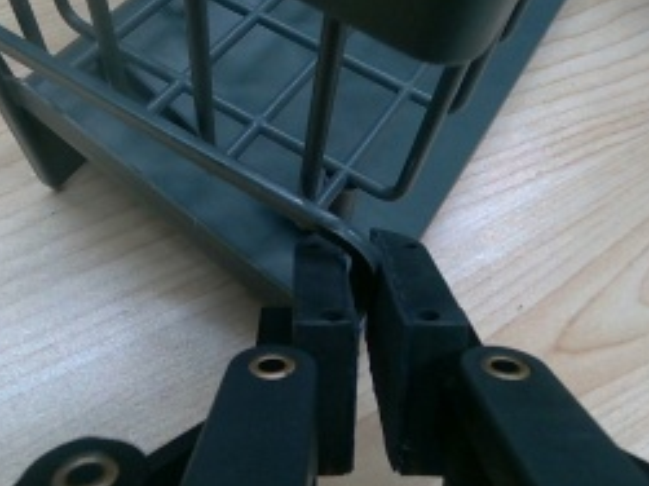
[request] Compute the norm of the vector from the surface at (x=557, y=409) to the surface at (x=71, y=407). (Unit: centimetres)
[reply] 11 cm
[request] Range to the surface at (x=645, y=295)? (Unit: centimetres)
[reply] 16 cm
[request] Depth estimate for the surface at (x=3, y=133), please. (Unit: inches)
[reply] 6 in
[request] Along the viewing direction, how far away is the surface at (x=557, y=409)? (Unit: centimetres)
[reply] 6 cm
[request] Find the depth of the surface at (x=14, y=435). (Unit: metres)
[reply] 0.12 m
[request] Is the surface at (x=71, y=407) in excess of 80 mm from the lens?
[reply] Yes
